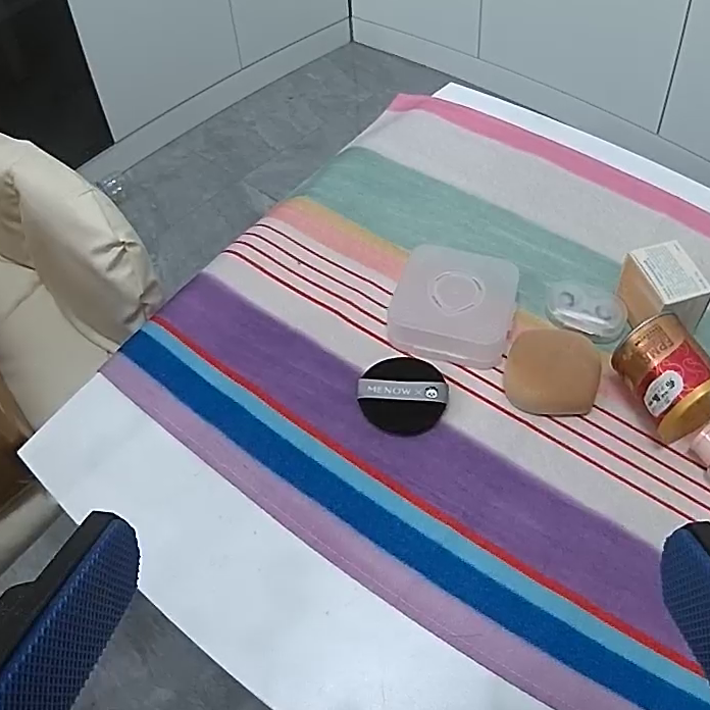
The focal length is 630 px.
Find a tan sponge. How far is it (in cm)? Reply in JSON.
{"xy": [554, 367], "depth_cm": 38.9}
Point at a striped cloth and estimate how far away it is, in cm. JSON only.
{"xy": [514, 534], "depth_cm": 34.1}
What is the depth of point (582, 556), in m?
0.330
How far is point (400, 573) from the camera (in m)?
0.329
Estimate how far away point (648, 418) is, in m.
0.382
